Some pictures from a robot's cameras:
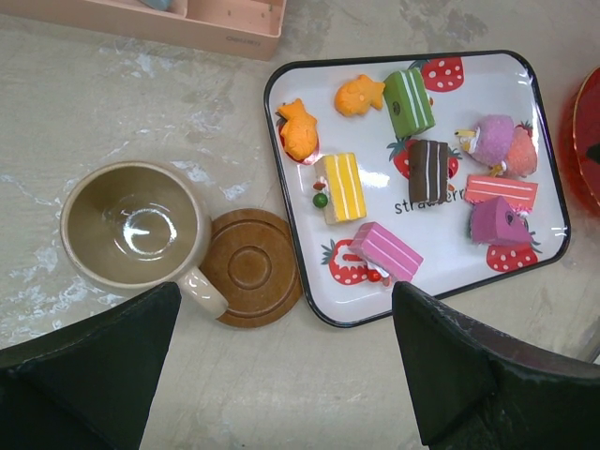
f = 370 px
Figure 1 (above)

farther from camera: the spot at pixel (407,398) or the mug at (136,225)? The spot at pixel (407,398).
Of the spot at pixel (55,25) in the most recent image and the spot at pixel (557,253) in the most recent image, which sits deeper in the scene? The spot at pixel (557,253) in the most recent image.
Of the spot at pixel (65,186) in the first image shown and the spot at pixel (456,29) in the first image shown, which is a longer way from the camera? The spot at pixel (456,29) in the first image shown.
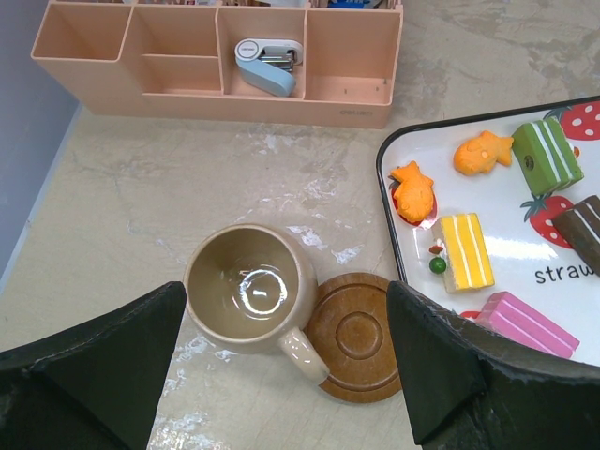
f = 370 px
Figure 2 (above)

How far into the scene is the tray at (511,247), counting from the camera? About 333 mm.
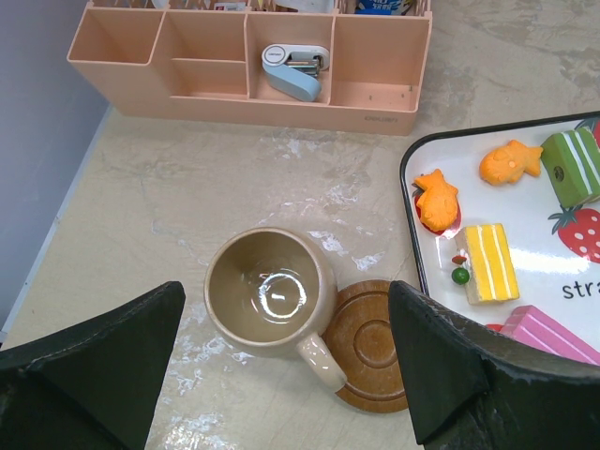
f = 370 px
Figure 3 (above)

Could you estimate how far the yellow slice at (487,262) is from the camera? About 301 mm.
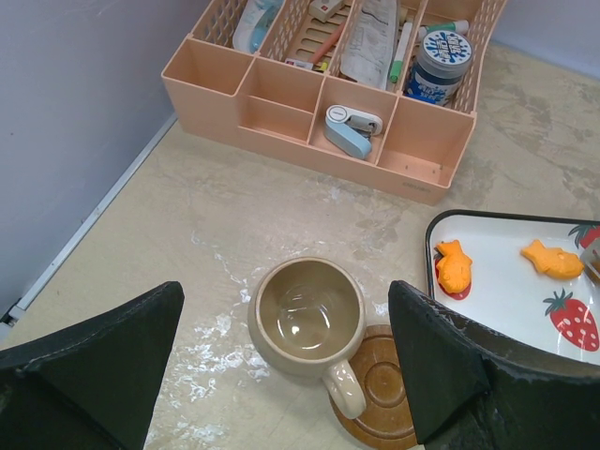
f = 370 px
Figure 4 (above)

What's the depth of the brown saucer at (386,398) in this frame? About 336 mm.
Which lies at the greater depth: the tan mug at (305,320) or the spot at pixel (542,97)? The spot at pixel (542,97).
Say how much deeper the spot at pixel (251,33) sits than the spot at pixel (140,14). About 73 mm.
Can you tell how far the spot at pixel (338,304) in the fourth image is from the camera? About 332 mm.
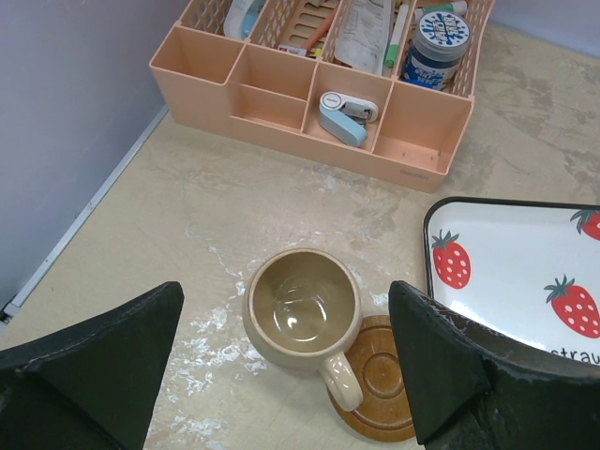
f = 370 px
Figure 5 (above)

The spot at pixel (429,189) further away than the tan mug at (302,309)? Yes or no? Yes.
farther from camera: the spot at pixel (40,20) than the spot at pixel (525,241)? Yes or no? No.
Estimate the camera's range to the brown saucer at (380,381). About 336 mm.
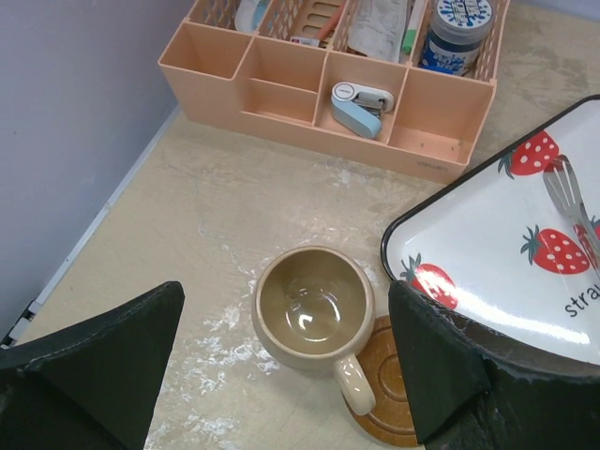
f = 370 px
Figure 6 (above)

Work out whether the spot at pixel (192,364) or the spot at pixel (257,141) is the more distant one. The spot at pixel (257,141).
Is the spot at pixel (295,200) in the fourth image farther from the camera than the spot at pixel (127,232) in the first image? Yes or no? Yes.
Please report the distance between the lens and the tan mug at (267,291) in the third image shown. About 332 mm.
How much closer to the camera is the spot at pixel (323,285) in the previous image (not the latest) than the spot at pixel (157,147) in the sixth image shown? 100 mm.
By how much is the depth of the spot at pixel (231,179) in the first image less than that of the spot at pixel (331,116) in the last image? 55 mm.
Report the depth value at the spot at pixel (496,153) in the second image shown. About 346 mm.
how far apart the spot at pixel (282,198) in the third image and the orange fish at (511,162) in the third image About 219 mm.
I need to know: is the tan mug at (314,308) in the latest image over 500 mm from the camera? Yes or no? No.
